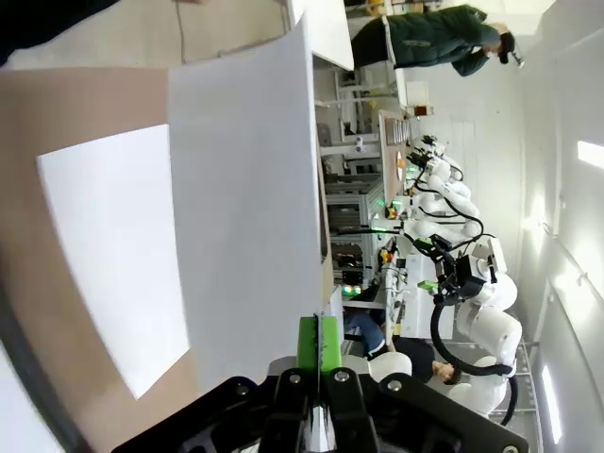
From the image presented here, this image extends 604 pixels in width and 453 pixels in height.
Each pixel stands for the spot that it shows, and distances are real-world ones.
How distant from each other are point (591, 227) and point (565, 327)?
119.6 centimetres

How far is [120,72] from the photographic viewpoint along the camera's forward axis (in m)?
0.32

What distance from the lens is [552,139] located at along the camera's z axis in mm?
3241

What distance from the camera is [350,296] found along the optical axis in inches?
110.82

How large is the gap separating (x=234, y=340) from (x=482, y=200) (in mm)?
5474

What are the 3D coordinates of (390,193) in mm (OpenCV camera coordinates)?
(566, -320, 2240)

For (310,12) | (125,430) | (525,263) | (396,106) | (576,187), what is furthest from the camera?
(525,263)

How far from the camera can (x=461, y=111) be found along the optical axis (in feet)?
15.13

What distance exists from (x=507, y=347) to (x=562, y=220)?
11.663ft

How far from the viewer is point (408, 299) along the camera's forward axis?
8.215 feet

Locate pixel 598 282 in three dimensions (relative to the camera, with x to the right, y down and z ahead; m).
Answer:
(2.626, 0.372, 2.232)

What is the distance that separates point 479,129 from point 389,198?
11.485 ft

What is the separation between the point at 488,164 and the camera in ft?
15.32

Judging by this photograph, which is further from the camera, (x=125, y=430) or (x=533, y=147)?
(x=533, y=147)

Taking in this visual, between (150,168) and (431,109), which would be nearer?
(150,168)

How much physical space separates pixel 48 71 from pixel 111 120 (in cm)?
9.8

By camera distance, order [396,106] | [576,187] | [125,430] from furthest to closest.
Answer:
[396,106] → [576,187] → [125,430]

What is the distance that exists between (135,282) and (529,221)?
5.33 meters

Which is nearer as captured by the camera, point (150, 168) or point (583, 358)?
point (150, 168)

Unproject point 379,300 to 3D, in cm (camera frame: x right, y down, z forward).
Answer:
(58.2, 47.1, 263.0)

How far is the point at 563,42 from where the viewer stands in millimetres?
2365

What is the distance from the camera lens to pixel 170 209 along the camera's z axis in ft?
1.36

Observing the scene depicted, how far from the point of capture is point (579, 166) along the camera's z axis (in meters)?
2.59
